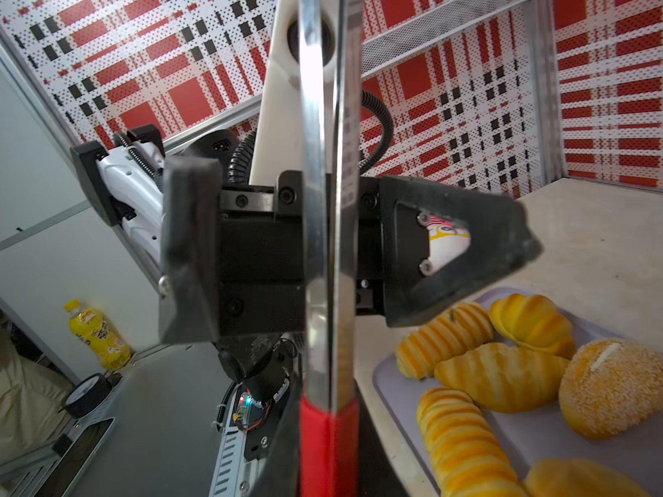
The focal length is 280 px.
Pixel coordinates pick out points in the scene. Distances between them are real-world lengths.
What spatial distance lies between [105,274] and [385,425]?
746mm

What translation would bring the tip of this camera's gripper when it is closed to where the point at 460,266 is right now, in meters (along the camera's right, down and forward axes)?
(0.042, -0.043, -0.011)

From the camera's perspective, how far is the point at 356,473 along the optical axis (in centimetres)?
6.2

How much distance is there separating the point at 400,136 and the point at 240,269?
0.640 meters

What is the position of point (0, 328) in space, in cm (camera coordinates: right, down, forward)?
(-88.0, 19.8, 72.2)

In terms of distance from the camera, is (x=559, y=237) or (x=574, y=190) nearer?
(x=559, y=237)

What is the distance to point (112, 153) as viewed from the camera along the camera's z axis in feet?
1.010

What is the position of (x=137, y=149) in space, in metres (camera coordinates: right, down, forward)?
(-0.227, -0.108, 0.318)

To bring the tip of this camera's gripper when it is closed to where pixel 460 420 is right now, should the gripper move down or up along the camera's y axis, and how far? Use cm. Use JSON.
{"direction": "down", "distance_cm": 11.1}

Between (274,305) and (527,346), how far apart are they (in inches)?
13.99

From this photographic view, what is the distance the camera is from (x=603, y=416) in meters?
0.253

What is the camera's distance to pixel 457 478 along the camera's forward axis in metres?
0.238

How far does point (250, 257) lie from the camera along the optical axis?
12.5cm

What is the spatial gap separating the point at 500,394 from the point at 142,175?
44.6cm

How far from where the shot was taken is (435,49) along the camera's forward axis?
2.010ft

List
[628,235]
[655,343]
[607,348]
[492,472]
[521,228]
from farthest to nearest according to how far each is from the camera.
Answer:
[628,235], [655,343], [607,348], [492,472], [521,228]

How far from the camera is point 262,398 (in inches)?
17.10

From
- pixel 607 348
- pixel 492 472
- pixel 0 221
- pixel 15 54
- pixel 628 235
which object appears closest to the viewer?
pixel 492 472

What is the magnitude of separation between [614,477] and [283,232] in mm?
315

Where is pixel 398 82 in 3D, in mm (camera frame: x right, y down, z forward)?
(151, -352, 626)

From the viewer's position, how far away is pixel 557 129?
0.687 meters

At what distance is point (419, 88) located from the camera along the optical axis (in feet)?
2.092

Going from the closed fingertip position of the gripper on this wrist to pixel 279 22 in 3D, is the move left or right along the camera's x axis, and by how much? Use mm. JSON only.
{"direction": "left", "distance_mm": 20}

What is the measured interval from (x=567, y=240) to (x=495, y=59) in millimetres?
419

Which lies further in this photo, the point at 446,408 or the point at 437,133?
the point at 437,133

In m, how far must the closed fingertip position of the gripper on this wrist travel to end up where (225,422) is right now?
0.449
